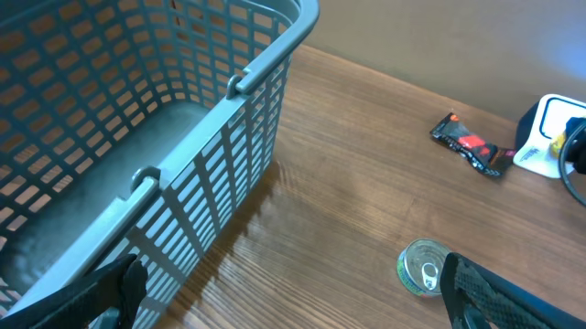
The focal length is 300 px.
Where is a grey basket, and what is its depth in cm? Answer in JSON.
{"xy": [143, 80], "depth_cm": 47.5}
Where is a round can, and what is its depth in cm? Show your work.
Pixel: (422, 257)
Endpoints: (415, 294), (427, 239)
Size in pixels = sqrt((427 - 415)**2 + (294 - 239)**2) = 56 px
Actual size ~ 7.7 cm
Distance from the camera = focal length * actual size / size in pixels = 300 * 7.7 / 56 = 41.2 cm
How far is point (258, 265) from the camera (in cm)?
42.3
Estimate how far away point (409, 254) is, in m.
0.410
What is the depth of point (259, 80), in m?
0.230
